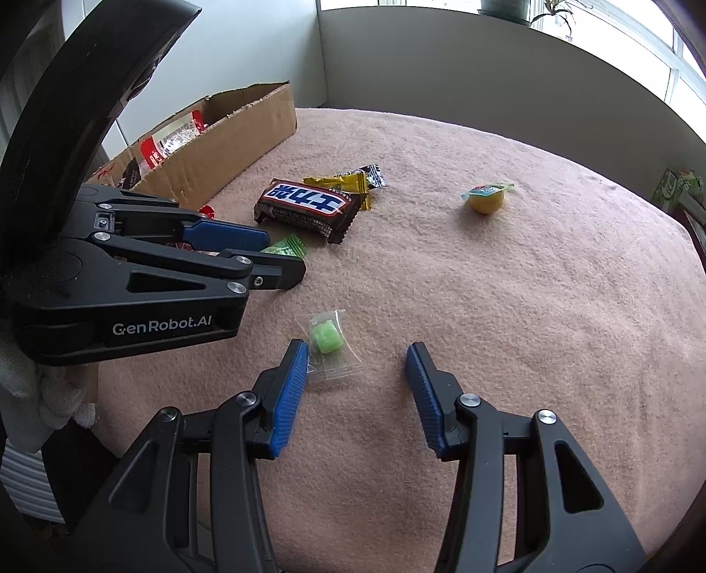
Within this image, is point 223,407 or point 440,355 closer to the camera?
point 223,407

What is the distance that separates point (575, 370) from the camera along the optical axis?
10.5cm

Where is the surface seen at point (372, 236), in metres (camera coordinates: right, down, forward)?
(0.012, -0.026, 0.173)

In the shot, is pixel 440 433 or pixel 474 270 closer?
pixel 440 433

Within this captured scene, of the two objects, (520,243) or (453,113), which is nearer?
(520,243)

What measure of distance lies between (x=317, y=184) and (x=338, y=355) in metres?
0.122

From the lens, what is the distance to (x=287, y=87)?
0.234 m

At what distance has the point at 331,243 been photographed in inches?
6.49

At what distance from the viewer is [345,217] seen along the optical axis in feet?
0.542

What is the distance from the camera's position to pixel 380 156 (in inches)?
9.19

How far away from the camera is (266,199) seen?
0.174 metres

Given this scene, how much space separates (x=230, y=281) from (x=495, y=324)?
0.128 metres

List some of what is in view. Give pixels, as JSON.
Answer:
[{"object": "clear-wrapped green candy", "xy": [328, 339]}]

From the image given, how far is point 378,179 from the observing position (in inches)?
7.78

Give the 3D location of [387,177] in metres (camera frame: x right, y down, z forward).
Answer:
(0.027, -0.082, 0.212)

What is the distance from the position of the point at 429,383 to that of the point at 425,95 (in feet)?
2.515

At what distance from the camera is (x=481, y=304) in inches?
5.36

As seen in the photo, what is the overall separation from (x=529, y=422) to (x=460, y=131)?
0.305 metres
